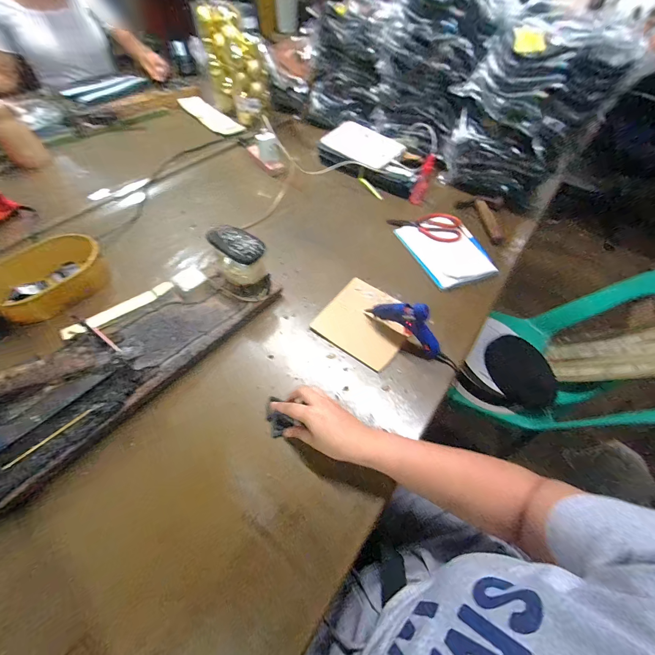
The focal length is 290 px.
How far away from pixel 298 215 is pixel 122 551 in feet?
2.278

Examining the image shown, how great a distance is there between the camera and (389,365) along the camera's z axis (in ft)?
1.612

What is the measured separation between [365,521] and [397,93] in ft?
3.474

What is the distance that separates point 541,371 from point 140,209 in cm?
119.4

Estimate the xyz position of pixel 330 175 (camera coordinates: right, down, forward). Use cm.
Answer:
(0.9, -44.4, 83.6)

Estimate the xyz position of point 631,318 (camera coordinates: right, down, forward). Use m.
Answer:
(0.778, -0.022, 0.734)

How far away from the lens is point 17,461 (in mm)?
352

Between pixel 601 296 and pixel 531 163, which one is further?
pixel 601 296

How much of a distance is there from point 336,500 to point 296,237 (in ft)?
1.795

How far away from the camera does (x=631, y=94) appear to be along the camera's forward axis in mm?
1436

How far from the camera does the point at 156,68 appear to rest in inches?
46.94

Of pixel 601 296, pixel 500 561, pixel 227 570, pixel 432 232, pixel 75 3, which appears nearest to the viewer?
pixel 500 561

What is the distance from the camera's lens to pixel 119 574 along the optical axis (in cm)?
33.3

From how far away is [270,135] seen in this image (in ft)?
2.641

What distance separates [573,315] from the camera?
0.876m

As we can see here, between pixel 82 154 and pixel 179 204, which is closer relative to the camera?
pixel 179 204

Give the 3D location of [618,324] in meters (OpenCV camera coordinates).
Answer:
(0.787, -0.007, 0.775)

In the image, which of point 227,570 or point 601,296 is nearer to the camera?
point 227,570

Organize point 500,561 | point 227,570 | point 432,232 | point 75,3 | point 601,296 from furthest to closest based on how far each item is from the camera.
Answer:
point 75,3, point 601,296, point 432,232, point 227,570, point 500,561

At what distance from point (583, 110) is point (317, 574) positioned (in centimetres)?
97.8

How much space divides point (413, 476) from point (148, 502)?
1.118 ft

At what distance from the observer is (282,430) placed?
421 mm

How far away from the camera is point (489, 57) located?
650 millimetres
